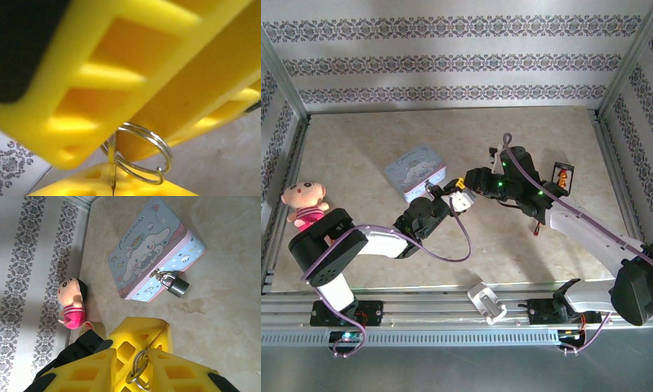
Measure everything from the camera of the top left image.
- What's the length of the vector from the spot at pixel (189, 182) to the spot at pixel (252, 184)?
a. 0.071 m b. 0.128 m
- a
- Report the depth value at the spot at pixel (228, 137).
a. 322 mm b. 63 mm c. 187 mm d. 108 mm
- a
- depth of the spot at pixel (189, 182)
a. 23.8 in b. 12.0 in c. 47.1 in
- b
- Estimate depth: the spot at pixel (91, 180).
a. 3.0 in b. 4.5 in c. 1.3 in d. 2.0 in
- a
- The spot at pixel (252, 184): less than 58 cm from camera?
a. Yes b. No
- a
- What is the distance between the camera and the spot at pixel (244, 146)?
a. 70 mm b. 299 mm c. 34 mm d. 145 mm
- b
